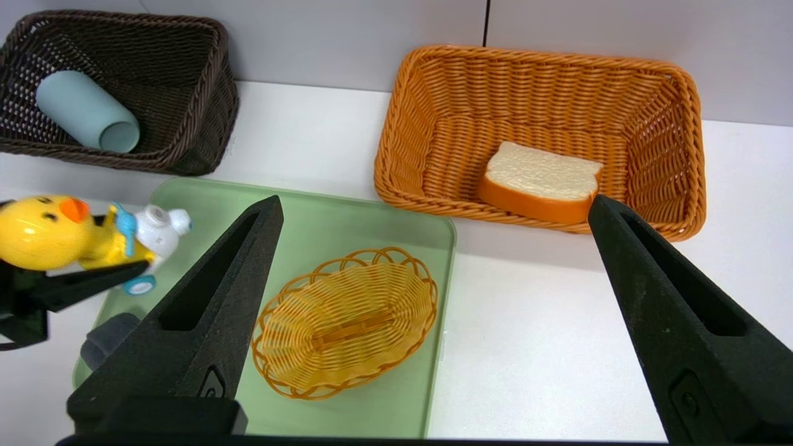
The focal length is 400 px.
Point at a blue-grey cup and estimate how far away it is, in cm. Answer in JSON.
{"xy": [72, 100], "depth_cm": 48.0}
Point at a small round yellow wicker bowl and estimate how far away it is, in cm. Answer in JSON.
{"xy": [345, 323], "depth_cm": 40.8}
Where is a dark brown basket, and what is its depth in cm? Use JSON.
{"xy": [152, 56], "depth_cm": 52.9}
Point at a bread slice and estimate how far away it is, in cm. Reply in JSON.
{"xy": [538, 183], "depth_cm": 36.1}
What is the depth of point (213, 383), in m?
0.074
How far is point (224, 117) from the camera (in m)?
0.508
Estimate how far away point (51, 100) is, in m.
0.483
